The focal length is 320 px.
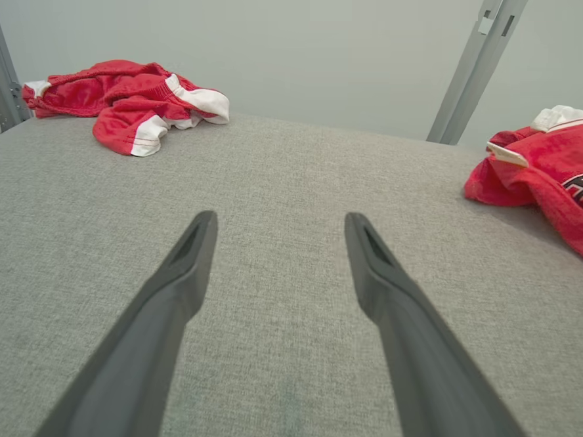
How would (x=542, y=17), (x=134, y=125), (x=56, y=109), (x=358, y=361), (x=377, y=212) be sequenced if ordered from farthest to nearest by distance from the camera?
(x=542, y=17)
(x=56, y=109)
(x=134, y=125)
(x=377, y=212)
(x=358, y=361)

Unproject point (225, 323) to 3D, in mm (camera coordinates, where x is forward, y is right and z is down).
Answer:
(179, -37, 59)

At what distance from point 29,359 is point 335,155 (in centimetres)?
29.3

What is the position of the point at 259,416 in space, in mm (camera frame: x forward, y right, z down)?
(151, -15, 92)

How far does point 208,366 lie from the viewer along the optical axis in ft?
0.533

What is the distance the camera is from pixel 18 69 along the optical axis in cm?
66.4

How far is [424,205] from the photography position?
0.285 m

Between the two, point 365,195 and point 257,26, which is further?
point 257,26

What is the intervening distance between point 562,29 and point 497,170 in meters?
0.512

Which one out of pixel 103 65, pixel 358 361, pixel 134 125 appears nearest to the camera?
pixel 358 361

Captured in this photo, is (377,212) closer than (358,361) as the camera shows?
No

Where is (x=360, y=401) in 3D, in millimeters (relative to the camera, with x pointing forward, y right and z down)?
(162, 34, 90)

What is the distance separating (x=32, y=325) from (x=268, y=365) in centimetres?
13.0

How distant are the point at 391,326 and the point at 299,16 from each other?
25.40 inches

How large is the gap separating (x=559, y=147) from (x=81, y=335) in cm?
44.2

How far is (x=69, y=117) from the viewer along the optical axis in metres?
0.348

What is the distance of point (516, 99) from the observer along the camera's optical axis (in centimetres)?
65.6

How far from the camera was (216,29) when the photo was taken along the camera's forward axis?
59.9cm

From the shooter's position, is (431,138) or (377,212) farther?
(431,138)

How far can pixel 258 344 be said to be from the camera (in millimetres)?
174

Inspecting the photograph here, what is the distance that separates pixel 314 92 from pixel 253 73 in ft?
0.443

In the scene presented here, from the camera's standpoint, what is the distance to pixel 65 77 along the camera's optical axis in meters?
0.349

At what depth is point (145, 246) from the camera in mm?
210
